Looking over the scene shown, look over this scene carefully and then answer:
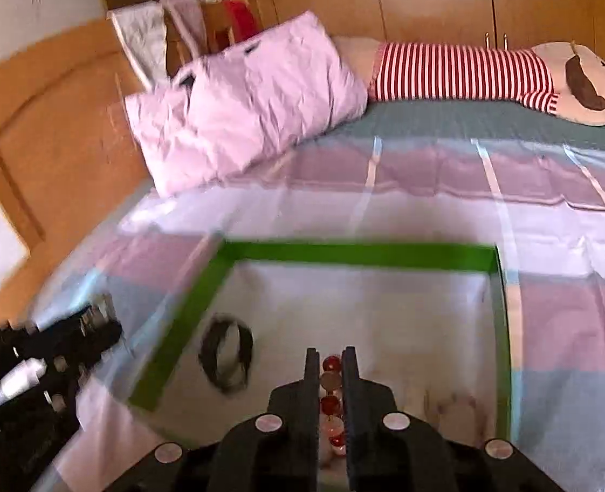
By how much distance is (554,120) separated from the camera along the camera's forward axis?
616 millimetres

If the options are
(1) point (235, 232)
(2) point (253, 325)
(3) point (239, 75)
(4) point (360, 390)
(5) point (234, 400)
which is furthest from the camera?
(3) point (239, 75)

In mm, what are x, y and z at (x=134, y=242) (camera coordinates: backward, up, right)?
(-544, 11, -302)

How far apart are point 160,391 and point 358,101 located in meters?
0.73

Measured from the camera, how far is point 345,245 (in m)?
0.31

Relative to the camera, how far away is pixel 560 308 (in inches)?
10.05

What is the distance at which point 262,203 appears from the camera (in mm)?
548

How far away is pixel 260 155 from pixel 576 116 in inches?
30.64

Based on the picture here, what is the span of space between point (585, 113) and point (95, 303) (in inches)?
38.71

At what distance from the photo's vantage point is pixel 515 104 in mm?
720

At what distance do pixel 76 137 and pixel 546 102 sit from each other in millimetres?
1114

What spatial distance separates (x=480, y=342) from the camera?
0.853 ft

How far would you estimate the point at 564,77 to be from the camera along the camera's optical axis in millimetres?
591

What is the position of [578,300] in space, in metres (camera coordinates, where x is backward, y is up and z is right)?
(-0.253, -0.050, 0.285)

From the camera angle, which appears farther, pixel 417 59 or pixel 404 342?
pixel 417 59

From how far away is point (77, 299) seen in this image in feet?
1.55

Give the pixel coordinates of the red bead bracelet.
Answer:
(331,397)

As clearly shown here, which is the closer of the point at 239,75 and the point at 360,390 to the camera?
the point at 360,390
